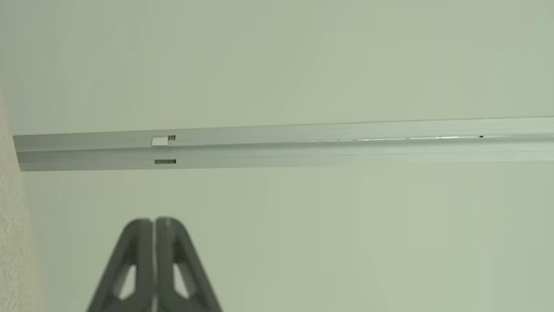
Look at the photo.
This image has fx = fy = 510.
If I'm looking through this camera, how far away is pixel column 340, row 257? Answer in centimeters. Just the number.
93.0
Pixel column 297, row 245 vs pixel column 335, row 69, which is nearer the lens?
pixel column 335, row 69
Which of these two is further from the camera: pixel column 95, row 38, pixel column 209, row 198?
pixel column 209, row 198
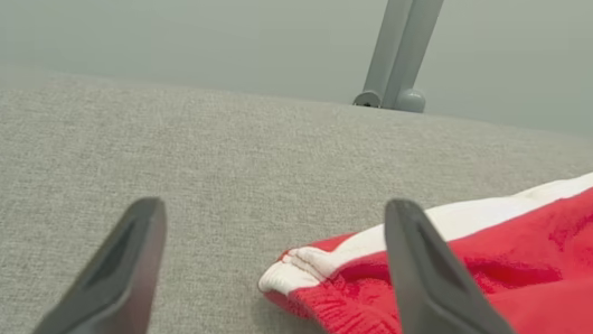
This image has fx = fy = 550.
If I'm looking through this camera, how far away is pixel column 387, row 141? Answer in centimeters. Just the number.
35.0
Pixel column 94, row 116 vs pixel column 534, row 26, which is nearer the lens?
pixel column 94, row 116
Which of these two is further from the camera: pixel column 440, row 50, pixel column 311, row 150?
pixel column 440, row 50
